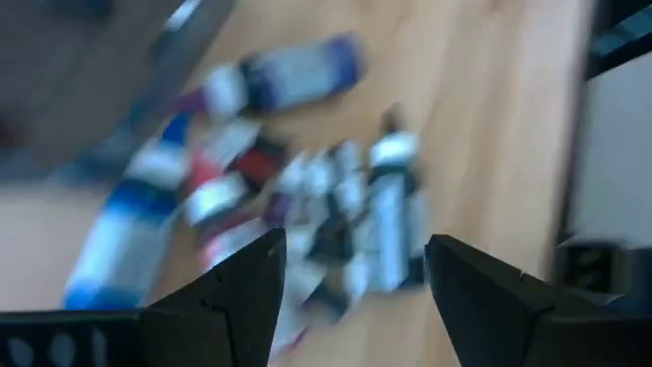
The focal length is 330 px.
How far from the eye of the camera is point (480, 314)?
76 millimetres

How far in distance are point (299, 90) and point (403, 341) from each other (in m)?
0.17

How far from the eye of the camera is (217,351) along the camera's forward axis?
0.06 meters

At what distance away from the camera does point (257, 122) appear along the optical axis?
214 mm

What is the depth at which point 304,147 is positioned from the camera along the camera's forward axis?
221 millimetres

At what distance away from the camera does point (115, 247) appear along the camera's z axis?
0.505 ft

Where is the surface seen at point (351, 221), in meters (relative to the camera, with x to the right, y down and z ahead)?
(0.015, 0.022, 0.208)

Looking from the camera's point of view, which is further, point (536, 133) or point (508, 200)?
point (536, 133)

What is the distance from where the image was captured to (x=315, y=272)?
7.72 inches

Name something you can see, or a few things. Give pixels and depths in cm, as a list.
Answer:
- bottles (307, 194): 20.1 cm

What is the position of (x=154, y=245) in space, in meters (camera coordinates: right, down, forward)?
(-0.086, 0.029, 0.161)

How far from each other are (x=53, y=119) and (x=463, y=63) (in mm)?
289

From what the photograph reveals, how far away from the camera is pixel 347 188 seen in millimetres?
210

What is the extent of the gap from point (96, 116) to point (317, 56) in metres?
0.13

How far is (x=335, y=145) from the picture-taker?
0.23 m

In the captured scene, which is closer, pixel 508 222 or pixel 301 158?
pixel 301 158

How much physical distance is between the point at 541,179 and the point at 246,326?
0.29m

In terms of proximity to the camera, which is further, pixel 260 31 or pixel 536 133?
pixel 536 133
